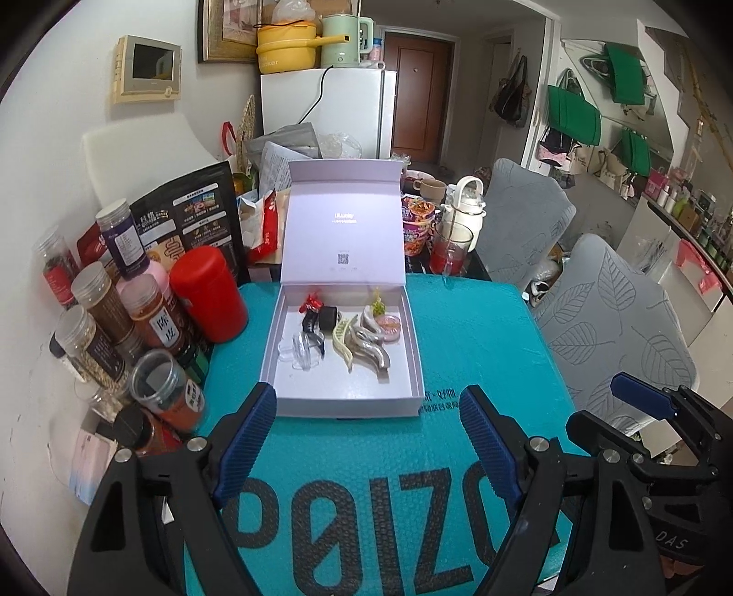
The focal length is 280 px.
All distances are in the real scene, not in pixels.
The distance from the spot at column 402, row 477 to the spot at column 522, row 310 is 41.3cm.
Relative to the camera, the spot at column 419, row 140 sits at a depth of 341.0cm.
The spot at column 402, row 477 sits 32.0cm from the camera.
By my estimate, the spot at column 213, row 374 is 41.4cm from the camera.
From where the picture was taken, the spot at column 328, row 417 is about 37.6cm away.
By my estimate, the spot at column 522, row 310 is 52.8cm from the camera.
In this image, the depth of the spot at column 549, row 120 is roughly 121.8cm.
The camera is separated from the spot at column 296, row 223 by 50.3cm.
